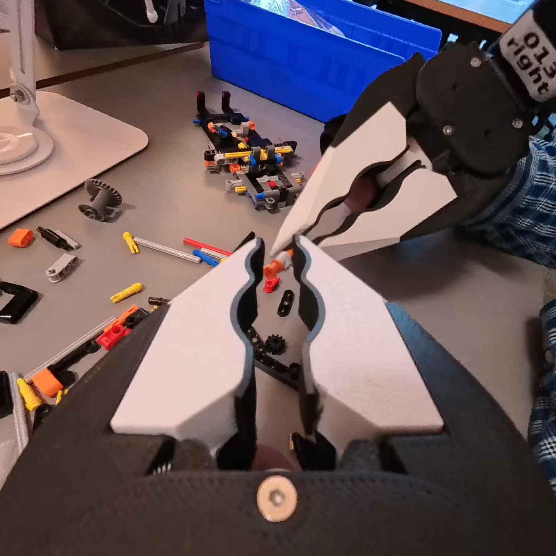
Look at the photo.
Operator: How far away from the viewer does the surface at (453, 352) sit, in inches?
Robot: The camera is 9 inches from the surface at (453, 352).
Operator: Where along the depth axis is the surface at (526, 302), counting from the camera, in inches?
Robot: Around 11 inches.
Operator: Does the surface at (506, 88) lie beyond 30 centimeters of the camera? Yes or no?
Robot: no
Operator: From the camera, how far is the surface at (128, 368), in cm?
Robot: I'd say 8 centimeters.
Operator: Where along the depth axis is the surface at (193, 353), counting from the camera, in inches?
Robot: Somewhere near 3 inches.
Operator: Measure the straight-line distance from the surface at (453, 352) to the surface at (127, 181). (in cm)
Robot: 31 centimeters or so.
